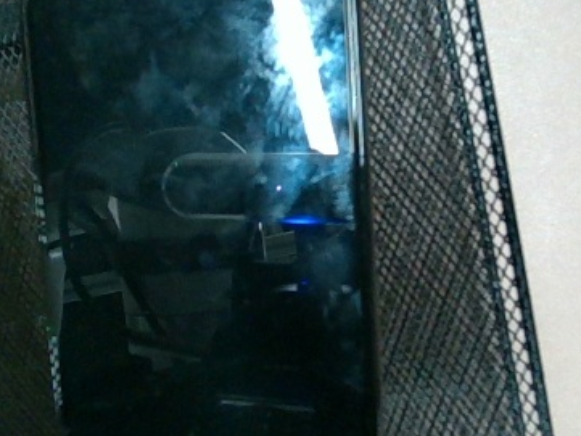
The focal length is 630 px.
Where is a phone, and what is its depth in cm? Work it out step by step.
Pixel: (193, 84)
Endpoints: (55, 302), (368, 284)
Apparent size = √((368 − 55)² + (302 − 284)²) = 314 px
Physical size ≈ 6.3 cm
Distance from the camera = focal length × physical size / apparent size = 630 × 6.3 / 314 = 12.6 cm
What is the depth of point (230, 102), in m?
0.120
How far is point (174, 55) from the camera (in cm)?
11.9
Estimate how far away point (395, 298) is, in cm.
23.9
